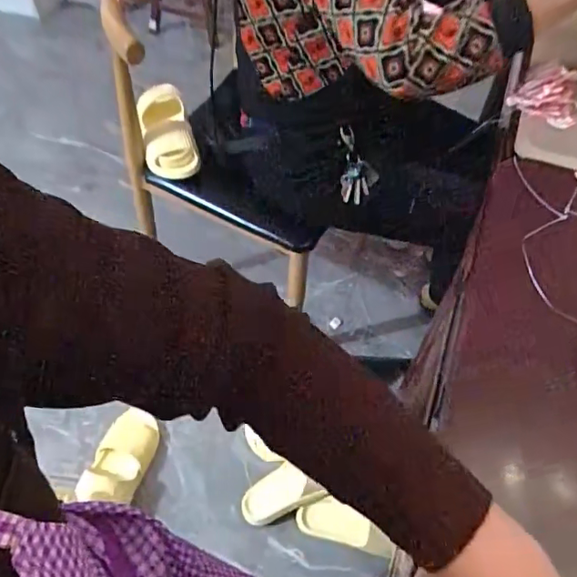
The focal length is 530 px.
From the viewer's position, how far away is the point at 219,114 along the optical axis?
3.283ft

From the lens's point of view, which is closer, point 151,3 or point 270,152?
point 270,152

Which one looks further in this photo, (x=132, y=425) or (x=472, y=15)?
(x=132, y=425)

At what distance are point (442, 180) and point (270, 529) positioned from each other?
2.470ft

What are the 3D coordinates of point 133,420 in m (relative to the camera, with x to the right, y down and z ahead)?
(-0.323, 0.275, 1.126)

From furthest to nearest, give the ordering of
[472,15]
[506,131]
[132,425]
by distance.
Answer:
[132,425] > [506,131] > [472,15]

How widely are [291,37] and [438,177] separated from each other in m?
0.347

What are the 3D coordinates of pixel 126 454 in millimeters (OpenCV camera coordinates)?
(-336, 343, 1122)

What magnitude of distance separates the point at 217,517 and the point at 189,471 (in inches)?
4.41

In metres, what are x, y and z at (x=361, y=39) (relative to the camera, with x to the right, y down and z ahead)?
(0.096, -0.327, 0.685)

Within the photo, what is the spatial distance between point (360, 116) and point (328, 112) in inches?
2.28

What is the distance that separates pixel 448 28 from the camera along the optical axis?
2.057 feet

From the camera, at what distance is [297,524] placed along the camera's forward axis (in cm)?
107.0

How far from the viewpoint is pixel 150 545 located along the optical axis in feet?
1.585

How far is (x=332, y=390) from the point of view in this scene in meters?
0.333

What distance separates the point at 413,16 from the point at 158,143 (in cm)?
58.8

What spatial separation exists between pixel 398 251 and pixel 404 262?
0.116ft

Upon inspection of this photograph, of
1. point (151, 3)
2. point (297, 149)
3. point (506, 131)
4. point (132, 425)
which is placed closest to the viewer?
point (506, 131)

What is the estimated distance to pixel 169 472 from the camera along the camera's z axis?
3.888ft

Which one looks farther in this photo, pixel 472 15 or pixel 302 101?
pixel 302 101

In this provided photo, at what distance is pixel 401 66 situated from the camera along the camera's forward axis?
0.646m

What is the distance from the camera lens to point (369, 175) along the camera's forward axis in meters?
0.936

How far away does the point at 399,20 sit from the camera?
0.631m
